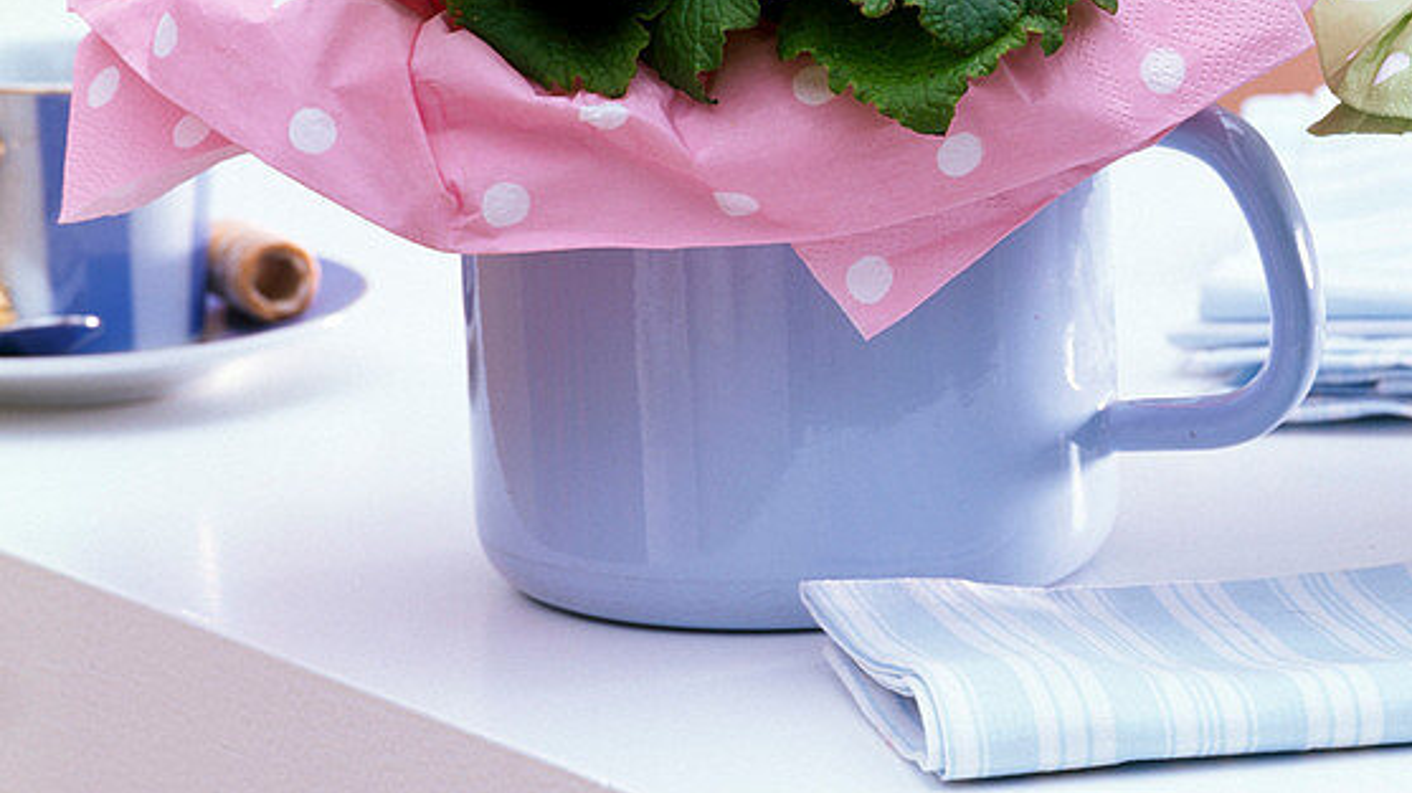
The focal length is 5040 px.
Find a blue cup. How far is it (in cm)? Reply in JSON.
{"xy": [827, 419], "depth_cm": 104.4}
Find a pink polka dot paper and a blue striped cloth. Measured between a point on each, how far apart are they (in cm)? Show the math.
Pink polka dot paper: pixel (764, 133), depth ≈ 99.5 cm
Blue striped cloth: pixel (1281, 659), depth ≈ 100.6 cm
Difference across the image ≈ 14.6 cm
Depth difference = 100.6 − 99.5 = 1.1 cm
Straight-line distance = √(difference across the image² + depth difference²) = √(14.6² + 1.1²) = 14.6 cm
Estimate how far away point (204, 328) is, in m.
1.293
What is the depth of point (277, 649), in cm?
104.3
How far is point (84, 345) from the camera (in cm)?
126.9
